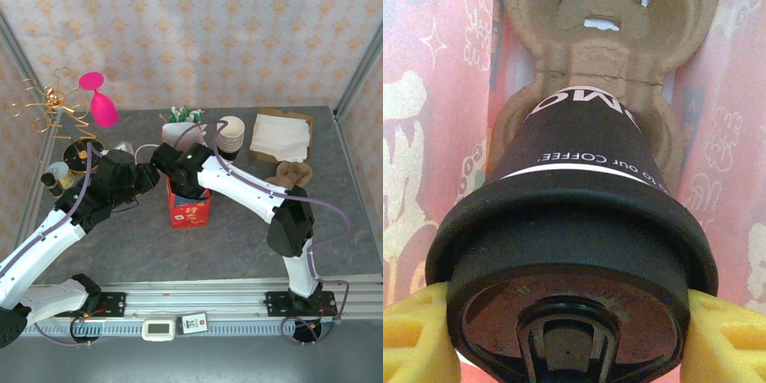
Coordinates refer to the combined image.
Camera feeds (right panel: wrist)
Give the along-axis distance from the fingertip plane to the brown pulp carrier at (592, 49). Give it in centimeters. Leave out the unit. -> 12.6
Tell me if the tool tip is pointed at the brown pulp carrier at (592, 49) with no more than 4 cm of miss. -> No.
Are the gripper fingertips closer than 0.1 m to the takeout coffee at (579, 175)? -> Yes.
